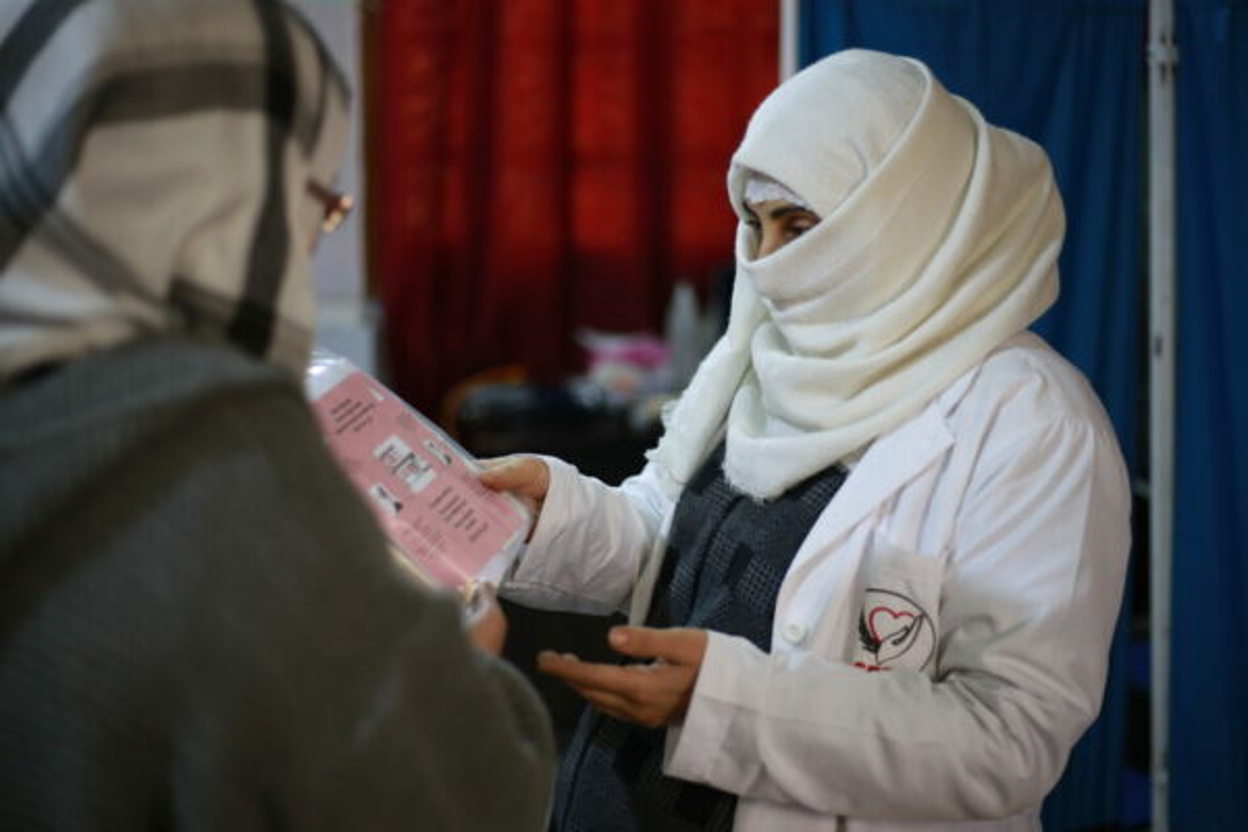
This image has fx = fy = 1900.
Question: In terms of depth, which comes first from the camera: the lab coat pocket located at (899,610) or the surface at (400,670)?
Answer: surface at (400,670)

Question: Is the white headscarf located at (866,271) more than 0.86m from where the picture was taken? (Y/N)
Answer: Y

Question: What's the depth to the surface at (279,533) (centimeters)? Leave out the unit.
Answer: 119.9

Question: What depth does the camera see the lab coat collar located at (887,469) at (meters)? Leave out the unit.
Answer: 1.781

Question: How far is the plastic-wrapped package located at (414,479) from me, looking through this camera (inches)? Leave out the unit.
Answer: 68.2

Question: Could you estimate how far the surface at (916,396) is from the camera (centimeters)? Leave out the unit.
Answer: 180.7

